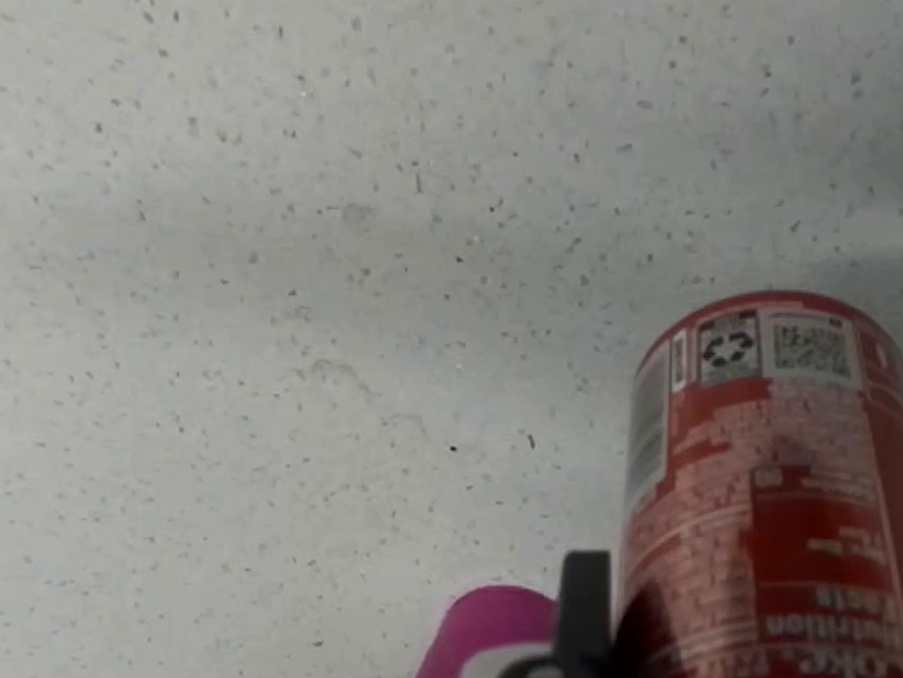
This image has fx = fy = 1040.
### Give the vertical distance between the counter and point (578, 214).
0mm

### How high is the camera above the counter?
307mm

